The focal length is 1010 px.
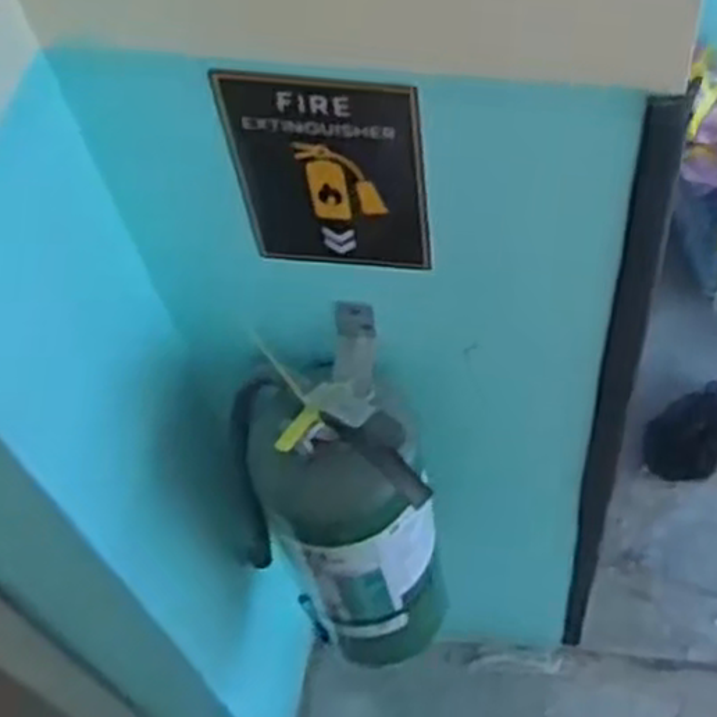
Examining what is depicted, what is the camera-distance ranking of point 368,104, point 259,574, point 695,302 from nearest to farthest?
point 368,104
point 259,574
point 695,302

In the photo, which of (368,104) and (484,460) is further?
(484,460)

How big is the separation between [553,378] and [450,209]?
27.6cm

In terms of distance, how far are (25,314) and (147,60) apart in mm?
183

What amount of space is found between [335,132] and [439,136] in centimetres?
62.2

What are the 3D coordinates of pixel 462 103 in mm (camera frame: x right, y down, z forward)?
(123, -310, 1208)

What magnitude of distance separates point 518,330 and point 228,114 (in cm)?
79.5

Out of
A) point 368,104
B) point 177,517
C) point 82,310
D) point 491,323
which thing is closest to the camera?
point 368,104

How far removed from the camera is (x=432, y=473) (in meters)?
1.441

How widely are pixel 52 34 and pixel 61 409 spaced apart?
0.966 ft

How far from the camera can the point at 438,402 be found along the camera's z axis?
1401mm

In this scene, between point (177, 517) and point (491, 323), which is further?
point (491, 323)

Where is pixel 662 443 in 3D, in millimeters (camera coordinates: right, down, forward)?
(472, 134, 1568)

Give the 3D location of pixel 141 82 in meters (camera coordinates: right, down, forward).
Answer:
(-0.146, -0.189, 0.708)

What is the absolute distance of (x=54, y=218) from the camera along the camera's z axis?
0.698 m

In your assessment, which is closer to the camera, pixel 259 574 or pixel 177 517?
pixel 177 517

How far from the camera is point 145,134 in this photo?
0.747 metres

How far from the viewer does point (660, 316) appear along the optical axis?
5.469ft

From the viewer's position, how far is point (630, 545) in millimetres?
1513

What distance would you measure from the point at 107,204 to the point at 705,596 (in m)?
1.068

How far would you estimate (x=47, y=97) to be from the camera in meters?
0.632

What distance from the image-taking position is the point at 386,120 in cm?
61.0

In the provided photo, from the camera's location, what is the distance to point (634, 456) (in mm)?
1576
